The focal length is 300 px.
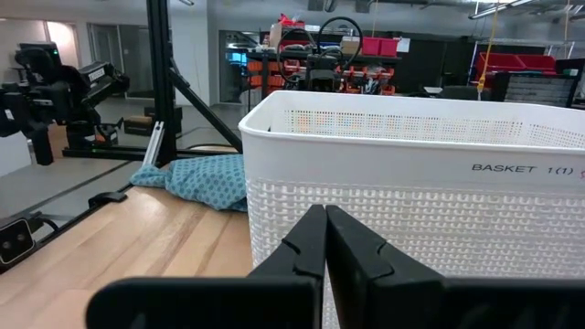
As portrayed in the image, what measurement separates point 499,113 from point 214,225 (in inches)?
17.68

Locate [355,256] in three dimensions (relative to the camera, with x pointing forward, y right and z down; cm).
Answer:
(6.6, 1.4, 2.0)

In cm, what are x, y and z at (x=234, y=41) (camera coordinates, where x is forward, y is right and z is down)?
(455.4, -91.8, -191.0)

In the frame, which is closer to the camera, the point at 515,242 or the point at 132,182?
the point at 515,242

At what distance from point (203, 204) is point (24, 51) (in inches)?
19.00

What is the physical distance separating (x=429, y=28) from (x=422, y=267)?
486.2 centimetres

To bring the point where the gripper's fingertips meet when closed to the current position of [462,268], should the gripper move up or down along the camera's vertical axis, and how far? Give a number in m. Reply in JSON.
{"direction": "down", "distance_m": 0.037}

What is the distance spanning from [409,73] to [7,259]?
422.7cm

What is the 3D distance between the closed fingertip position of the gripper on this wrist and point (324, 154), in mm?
33

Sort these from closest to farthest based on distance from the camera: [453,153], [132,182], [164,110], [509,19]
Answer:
1. [453,153]
2. [132,182]
3. [164,110]
4. [509,19]

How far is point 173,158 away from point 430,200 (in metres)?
0.72

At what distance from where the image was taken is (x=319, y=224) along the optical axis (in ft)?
0.28

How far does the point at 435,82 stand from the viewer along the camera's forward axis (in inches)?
153.83

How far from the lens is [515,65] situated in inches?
134.05

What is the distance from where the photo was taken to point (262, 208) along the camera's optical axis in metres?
0.15

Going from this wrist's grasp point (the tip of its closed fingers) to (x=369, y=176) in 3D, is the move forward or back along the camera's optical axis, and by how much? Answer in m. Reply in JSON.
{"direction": "forward", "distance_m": 0.026}

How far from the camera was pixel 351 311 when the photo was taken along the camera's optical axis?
0.233 feet

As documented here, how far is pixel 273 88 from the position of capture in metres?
2.56

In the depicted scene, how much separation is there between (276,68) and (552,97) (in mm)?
2066

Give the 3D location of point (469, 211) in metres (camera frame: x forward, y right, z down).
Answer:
(0.141, 0.084, 0.022)

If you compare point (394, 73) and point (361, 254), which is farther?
point (394, 73)

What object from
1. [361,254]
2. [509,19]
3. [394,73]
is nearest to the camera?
[361,254]

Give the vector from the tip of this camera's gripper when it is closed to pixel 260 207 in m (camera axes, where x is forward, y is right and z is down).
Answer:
(0.041, -0.028, 0.003)

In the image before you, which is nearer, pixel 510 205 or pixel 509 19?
pixel 510 205

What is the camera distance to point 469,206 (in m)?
0.14

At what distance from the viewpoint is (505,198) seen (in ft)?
0.45

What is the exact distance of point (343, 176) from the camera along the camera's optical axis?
0.14m
